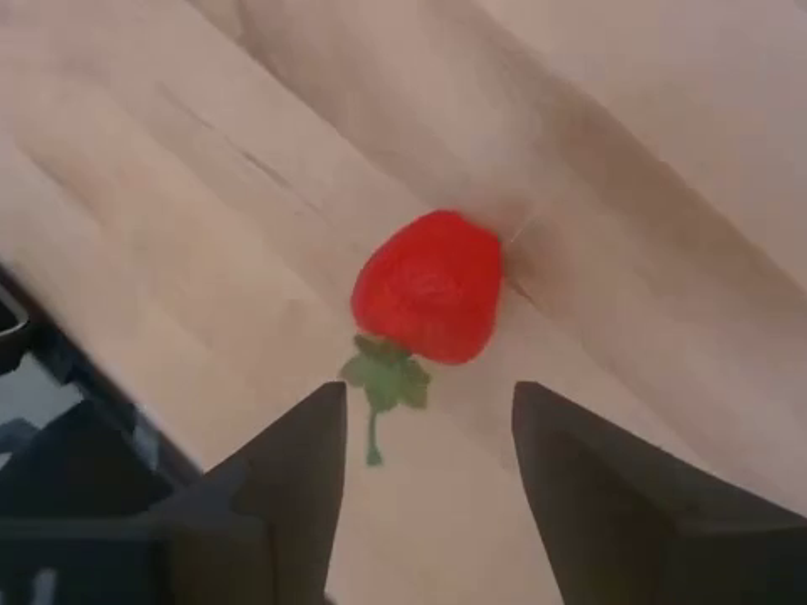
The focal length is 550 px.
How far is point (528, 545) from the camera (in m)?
0.185
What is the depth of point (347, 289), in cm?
18.4
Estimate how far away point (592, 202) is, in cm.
14.8
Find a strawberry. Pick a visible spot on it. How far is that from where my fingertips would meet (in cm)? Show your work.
Where the fingertips would meet: at (438, 399), depth: about 10.9 cm
Strawberry: at (426, 291), depth: about 14.1 cm
Forward = object depth - fingertip depth = 14.1 - 10.9 = 3.2 cm
Right of the fingertips: about 0.0 cm
Down from the fingertips: about -2.2 cm
Total distance = sqrt(forward^2 + right^2 + down^2) = sqrt(3.2^2 + 0.0^2 + (-2.2)^2) = 3.9 cm
